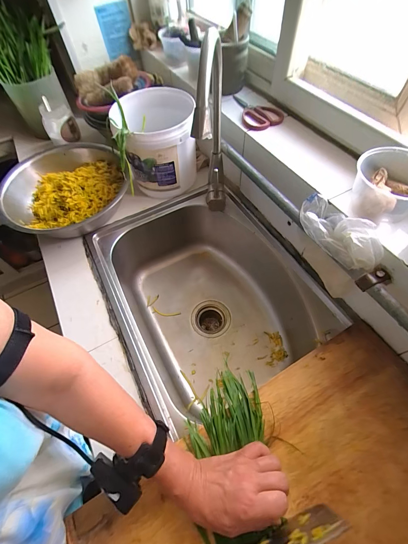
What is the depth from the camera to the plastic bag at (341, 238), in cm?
40.1
